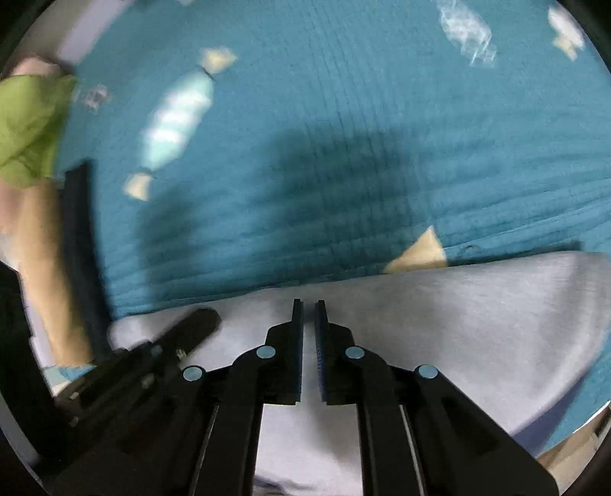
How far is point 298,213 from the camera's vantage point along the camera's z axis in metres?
0.121

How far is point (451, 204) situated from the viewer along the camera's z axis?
0.323 ft

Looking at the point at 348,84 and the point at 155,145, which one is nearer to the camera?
the point at 348,84

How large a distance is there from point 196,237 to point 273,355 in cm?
9.4

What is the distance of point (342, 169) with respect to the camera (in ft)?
0.369

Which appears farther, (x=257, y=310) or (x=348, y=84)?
(x=257, y=310)

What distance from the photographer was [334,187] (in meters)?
0.115

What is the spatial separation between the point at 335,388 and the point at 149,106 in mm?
231

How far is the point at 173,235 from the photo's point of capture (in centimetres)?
14.3

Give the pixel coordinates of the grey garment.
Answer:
[439, 305]

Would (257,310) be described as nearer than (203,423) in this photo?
No

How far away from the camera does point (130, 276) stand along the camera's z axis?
6.47 inches

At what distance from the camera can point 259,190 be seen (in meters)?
0.123

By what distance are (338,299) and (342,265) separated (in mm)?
19

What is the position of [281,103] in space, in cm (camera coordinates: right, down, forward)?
(-1.3, -8.2, 11.4)

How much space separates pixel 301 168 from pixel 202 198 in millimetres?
65

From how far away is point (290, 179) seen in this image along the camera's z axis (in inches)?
4.69

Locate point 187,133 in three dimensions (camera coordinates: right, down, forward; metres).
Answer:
(-0.080, -0.079, 0.132)
